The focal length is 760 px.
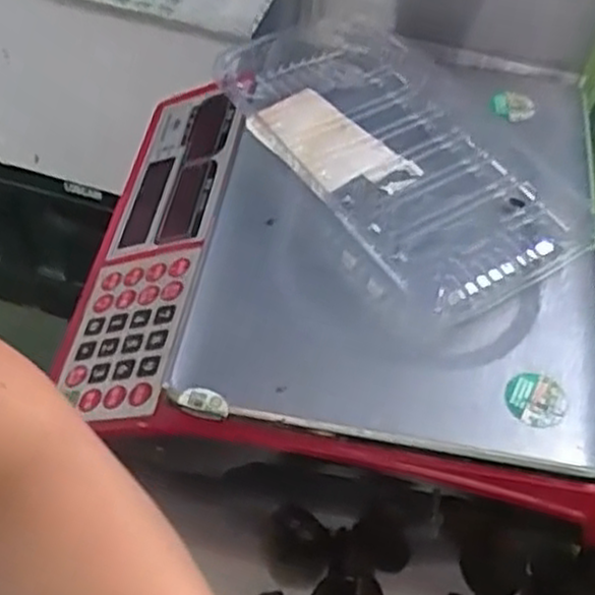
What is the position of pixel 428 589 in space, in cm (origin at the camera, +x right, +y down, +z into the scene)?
(8.5, 18.9, 48.7)

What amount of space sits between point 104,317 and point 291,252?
0.121m

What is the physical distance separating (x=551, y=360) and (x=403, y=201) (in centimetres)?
12.5

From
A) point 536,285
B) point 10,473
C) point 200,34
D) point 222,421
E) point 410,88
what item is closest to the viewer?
point 10,473

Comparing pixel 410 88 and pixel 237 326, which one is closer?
pixel 237 326

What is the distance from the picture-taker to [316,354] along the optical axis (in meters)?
0.381

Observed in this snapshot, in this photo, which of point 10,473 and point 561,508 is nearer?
point 10,473

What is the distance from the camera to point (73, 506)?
0.273 metres

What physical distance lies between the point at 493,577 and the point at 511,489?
0.100 meters

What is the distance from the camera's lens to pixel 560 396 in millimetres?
372

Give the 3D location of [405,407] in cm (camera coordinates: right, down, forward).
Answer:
(5.2, 5.3, 36.7)

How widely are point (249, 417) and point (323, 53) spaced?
259mm

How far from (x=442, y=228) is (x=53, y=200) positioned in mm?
833

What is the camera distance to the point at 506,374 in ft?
1.243

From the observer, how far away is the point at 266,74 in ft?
1.590

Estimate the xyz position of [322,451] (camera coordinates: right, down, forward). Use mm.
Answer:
(12, 76, 372)

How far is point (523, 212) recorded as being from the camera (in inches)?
17.26

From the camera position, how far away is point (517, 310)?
1.310 feet

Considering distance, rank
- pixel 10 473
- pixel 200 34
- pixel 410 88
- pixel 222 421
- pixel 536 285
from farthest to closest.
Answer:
1. pixel 200 34
2. pixel 410 88
3. pixel 536 285
4. pixel 222 421
5. pixel 10 473

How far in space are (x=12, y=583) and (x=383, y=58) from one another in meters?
0.382

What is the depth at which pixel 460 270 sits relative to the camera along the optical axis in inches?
16.24

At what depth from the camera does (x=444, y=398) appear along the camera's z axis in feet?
1.216

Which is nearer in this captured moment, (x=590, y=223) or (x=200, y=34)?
(x=590, y=223)
